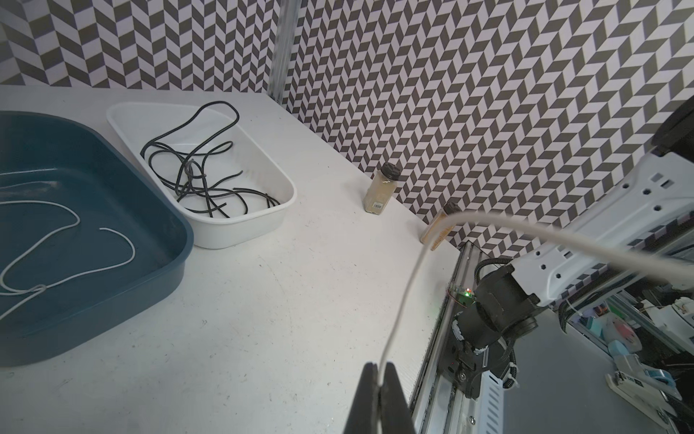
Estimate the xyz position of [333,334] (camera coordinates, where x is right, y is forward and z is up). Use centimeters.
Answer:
(-5.6, 33.5, -12.6)

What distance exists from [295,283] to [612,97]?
62.6 centimetres

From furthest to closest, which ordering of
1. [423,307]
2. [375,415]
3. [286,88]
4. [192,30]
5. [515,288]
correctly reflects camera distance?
[286,88], [192,30], [423,307], [515,288], [375,415]

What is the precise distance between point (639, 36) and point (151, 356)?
788 mm

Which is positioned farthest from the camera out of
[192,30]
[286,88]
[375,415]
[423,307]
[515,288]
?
[286,88]

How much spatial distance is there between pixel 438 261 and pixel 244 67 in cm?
69.4

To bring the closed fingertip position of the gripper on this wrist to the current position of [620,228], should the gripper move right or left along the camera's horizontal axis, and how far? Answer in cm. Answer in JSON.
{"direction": "right", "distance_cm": 27.2}

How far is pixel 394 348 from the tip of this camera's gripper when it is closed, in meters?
0.29

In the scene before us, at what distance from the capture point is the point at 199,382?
0.785 feet

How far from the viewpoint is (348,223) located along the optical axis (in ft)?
1.70

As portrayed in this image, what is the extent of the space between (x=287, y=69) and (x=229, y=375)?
76.5 centimetres

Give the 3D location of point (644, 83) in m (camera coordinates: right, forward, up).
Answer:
(0.457, 0.412, 0.249)

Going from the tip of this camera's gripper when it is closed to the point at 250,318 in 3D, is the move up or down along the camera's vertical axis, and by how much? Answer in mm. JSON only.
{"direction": "down", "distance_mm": 44}

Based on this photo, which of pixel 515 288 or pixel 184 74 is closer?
pixel 515 288

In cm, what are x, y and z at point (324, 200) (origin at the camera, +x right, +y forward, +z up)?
(-10.7, 53.3, 7.5)

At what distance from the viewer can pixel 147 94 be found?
19.52 inches

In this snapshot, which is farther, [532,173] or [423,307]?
[532,173]

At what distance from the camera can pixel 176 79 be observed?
536mm

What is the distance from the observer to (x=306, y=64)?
26.97 inches

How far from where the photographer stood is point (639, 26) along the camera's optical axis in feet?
1.28

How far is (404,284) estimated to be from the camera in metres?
0.47

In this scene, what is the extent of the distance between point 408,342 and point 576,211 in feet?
1.51

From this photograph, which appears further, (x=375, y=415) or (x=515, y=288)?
(x=515, y=288)

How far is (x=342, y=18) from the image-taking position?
1.971 feet

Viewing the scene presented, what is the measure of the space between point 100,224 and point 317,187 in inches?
13.42

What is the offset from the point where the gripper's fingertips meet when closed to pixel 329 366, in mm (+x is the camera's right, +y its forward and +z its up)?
(-56, 210, -100)

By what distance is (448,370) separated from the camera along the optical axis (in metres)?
0.36
